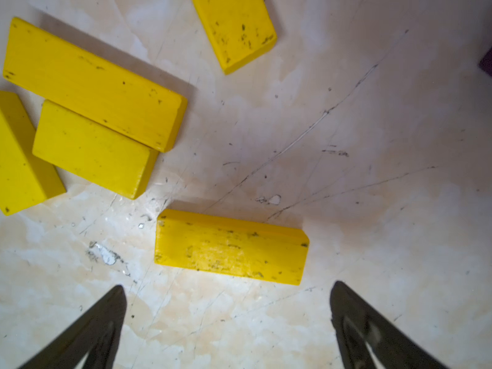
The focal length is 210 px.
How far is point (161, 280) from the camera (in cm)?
14.4
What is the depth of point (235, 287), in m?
0.144
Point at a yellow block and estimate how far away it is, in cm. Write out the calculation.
Pixel: (53, 68)
Opposite edges: (78, 113), (103, 59)
Apparent size = sqrt((103 - 78)^2 + (113 - 59)^2) = 60 px
Real size ≈ 3.0 cm
Distance from the camera = focal length * real size / apparent size = 210 * 3.0 / 60 = 10.5 cm
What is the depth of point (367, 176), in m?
0.129
